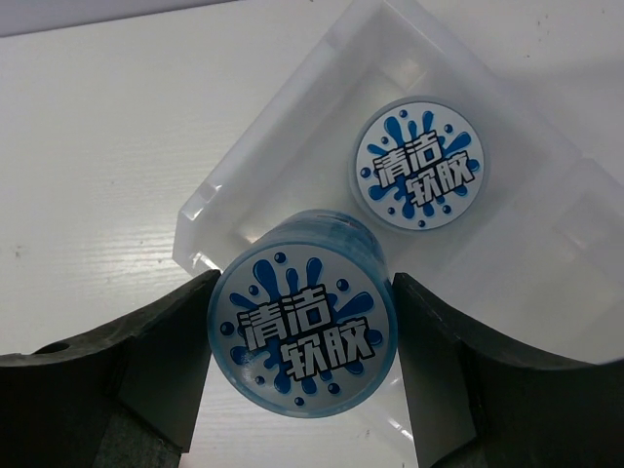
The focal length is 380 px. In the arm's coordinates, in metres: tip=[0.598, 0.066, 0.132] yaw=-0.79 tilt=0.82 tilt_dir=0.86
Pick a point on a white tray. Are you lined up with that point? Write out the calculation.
White tray: at (293, 107)
Spot straight below the gripper: (305, 280)
Gap right in the image ≈ -0.010 m
Gap up in the image ≈ 0.074 m
Image right, in the arm's axes = (cos(yaw), sin(yaw)) = (cos(-0.79), sin(-0.79)) = (0.704, -0.710)
Image up, in the arm's axes = (-sin(yaw), cos(yaw)) = (0.710, 0.704)
Move = gap right × image right + gap up × image up = -0.010 × (0.704, -0.710) + 0.074 × (0.710, 0.704) = (0.045, 0.059) m
Goal = tip + move = (0.598, 0.066) + (0.045, 0.059) = (0.643, 0.125) m
Distance to move = √(0.045² + 0.059²) = 0.074 m
Lined up (within 0.02 m)? 0.074 ≥ 0.02, so no
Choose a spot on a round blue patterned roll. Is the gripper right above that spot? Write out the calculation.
Round blue patterned roll: at (302, 331)
Spot straight below the gripper: (305, 280)
Gap right in the image ≈ 0.003 m
Gap up in the image ≈ -0.011 m
Image right, in the arm's axes = (cos(yaw), sin(yaw)) = (cos(-0.79), sin(-0.79)) = (0.704, -0.710)
Image up, in the arm's axes = (-sin(yaw), cos(yaw)) = (0.710, 0.704)
Move = gap right × image right + gap up × image up = 0.003 × (0.704, -0.710) + (-0.011) × (0.710, 0.704) = (-0.006, -0.010) m
Goal = tip + move = (0.598, 0.066) + (-0.006, -0.010) = (0.592, 0.056) m
Distance to move = √((-0.006)² + (-0.010)²) = 0.012 m
Lined up (within 0.02 m)? 0.012 < 0.02, so yes
